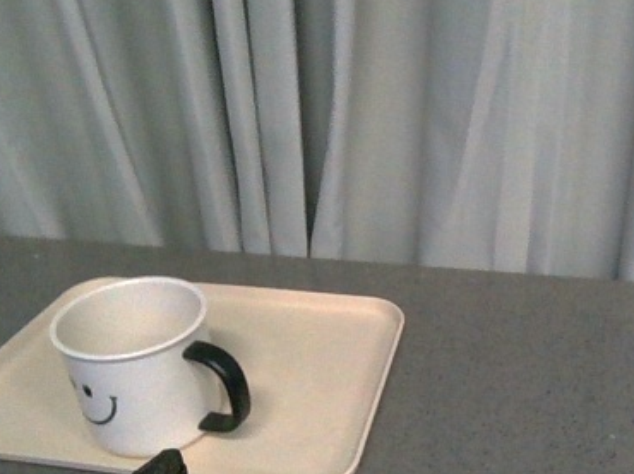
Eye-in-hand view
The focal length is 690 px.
1. How much jaw opening does the mug require?
~8.8 centimetres
2. How far into the scene is the mug, counting from the camera?
~40.2 centimetres
